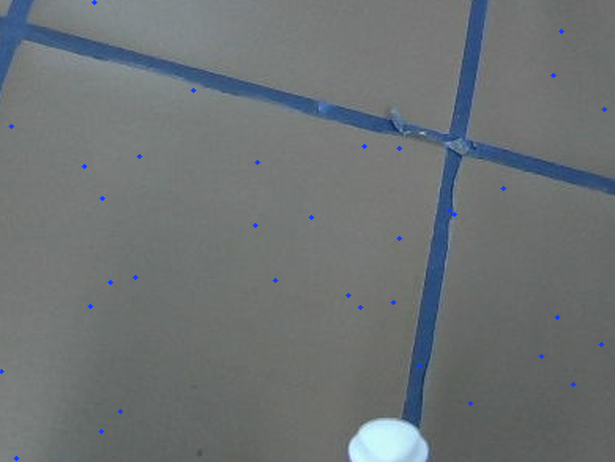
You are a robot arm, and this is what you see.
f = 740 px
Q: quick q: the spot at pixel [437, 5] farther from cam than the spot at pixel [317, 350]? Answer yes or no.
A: yes
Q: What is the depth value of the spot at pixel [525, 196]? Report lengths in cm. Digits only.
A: 39.3
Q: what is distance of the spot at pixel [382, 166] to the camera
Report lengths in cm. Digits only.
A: 38.5
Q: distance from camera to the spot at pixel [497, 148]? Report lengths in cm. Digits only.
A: 39.8
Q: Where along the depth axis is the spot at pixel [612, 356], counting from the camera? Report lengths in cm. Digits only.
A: 37.6
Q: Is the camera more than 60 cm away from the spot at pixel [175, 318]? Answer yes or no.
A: no
